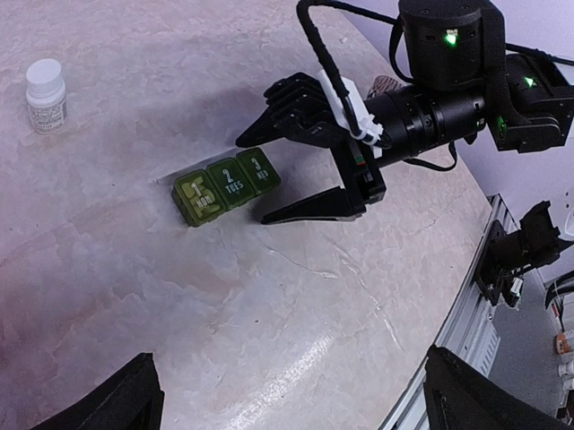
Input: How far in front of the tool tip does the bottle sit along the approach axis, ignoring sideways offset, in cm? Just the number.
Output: 13.2
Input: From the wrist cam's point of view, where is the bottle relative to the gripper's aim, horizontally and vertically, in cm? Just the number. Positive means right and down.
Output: (-17.7, -9.1)
